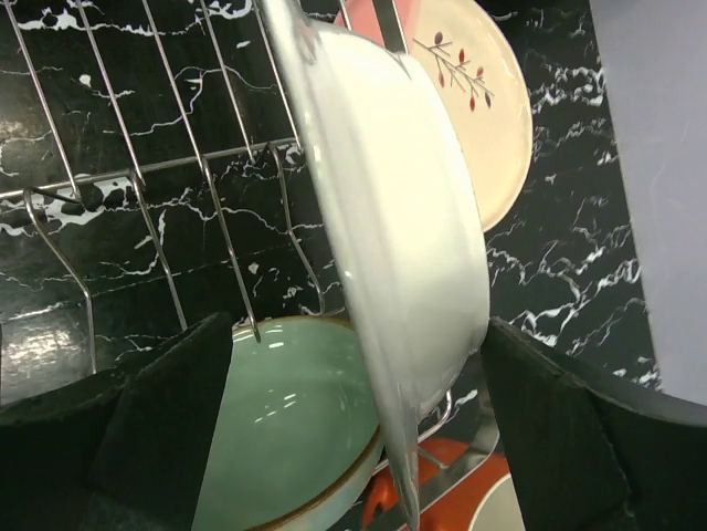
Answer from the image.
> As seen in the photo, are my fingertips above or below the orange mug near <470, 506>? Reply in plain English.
In the photo, the fingertips are above the orange mug near <470, 506>.
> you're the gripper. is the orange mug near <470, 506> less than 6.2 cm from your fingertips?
no
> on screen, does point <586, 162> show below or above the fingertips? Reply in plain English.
In the shot, point <586, 162> is above the fingertips.
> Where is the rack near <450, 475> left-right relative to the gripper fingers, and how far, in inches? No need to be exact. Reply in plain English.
Seen from the wrist camera, the rack near <450, 475> is offset from the fingertips by 2 in right.
